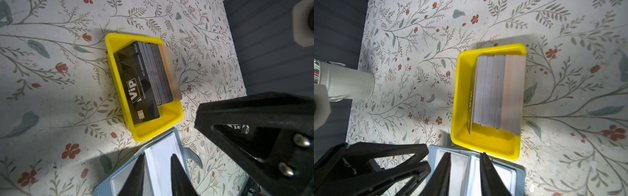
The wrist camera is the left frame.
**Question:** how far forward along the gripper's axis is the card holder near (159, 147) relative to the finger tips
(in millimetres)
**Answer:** 68 mm.

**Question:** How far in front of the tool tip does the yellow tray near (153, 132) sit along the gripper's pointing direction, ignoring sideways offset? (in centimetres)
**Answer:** 4.9 cm.

